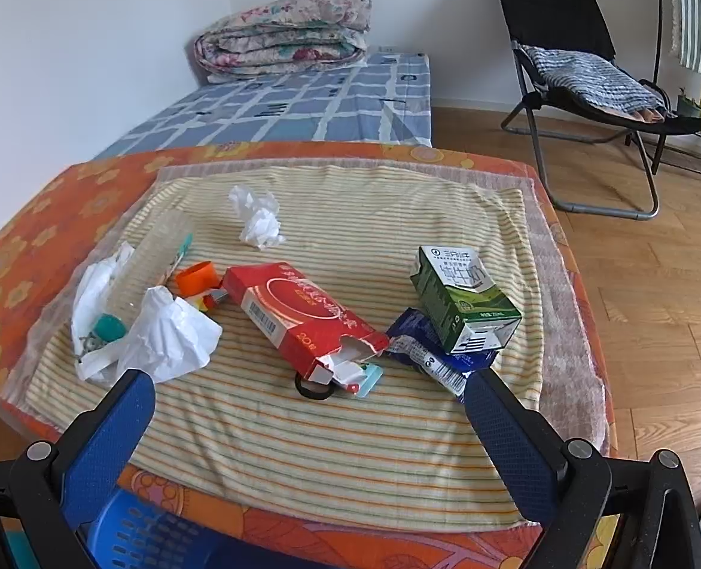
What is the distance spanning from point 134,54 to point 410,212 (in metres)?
1.193

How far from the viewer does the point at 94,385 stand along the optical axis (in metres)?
0.298

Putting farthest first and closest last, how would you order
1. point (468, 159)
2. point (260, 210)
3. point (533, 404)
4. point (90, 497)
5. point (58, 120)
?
point (58, 120), point (468, 159), point (260, 210), point (533, 404), point (90, 497)

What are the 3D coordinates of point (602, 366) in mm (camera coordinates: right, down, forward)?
(260, 87, 307)

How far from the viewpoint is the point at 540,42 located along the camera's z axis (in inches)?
42.28

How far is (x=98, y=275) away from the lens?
0.333m

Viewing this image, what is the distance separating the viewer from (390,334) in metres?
0.327

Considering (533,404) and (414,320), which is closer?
(533,404)

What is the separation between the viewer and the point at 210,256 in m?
0.421

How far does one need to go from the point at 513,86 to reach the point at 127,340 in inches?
75.11

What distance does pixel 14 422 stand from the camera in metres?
0.265

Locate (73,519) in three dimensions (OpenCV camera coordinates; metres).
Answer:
(-0.058, 0.053, 0.050)

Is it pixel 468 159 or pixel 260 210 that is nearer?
pixel 260 210

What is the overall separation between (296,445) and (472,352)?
0.163 metres

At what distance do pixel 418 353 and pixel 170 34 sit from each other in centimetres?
152.7

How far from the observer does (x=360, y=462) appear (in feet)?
0.841

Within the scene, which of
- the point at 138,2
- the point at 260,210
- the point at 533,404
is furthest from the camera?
the point at 138,2

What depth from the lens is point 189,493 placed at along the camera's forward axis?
0.237 metres

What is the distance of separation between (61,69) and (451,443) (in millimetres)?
1236

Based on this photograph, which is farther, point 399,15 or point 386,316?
point 399,15

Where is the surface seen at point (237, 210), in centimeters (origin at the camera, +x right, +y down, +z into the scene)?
(-14.0, -9.2, 43.7)

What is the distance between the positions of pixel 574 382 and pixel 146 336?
37.0 centimetres

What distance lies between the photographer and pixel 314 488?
0.243m
